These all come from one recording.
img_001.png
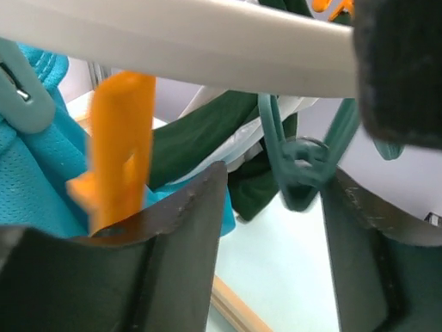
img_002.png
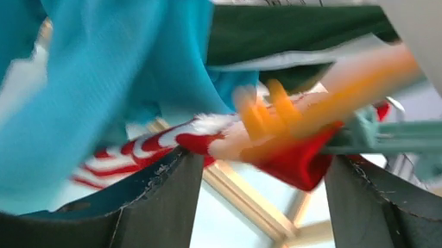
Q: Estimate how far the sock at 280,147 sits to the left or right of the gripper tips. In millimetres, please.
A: 9 mm right
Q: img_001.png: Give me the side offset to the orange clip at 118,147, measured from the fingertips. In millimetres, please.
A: 37 mm left
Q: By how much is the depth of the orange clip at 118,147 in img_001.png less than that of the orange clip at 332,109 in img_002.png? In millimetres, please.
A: 21 mm
